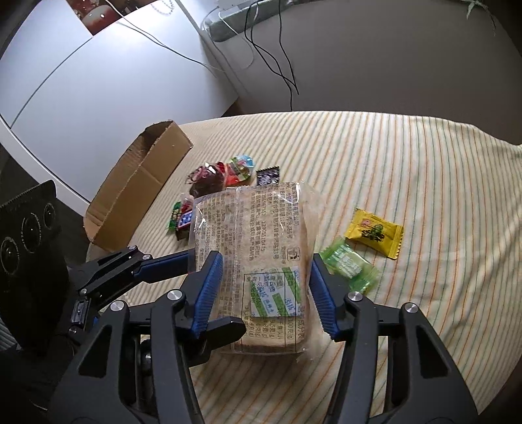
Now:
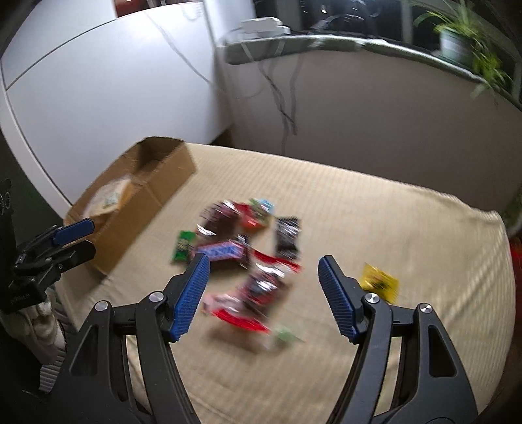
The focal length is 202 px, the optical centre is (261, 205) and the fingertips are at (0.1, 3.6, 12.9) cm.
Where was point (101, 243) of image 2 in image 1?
[109, 226]
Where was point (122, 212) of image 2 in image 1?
[123, 196]
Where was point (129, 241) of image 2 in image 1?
[136, 221]
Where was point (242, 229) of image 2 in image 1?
[223, 188]
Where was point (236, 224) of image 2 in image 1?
[217, 184]
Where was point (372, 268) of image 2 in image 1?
[365, 214]
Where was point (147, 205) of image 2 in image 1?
[148, 186]
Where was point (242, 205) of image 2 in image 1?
[223, 165]
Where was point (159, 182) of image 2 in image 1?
[153, 163]
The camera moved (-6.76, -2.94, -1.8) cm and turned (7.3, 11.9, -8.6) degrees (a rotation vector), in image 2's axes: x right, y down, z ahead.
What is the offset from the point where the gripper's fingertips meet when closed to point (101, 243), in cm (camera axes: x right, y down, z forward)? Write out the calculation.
Match in image 1: (109, 226)
Lens distortion: too large to triangulate
Depth by eye ~ 20.6 cm
Right of the camera ~ -21.7 cm
Down from the camera ~ 5.2 cm
From the fingertips = (right, down, depth) - fingertips = (-21.7, 5.2, 20.6) - (0.1, 3.6, 12.9) = (-21.8, 1.6, 7.7) cm
If I closed now, would that point be between the fingertips? no
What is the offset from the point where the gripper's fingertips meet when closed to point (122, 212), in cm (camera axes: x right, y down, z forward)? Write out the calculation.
Match in image 1: (123, 196)
Lens distortion: too large to triangulate
Depth by eye ~ 23.1 cm
Right of the camera ~ -19.2 cm
Down from the camera ~ 0.9 cm
From the fingertips = (right, down, depth) - fingertips = (-19.2, 0.9, 23.1) - (0.1, 3.6, 12.9) = (-19.3, -2.7, 10.2) cm
If I closed now, would that point be between the fingertips? no
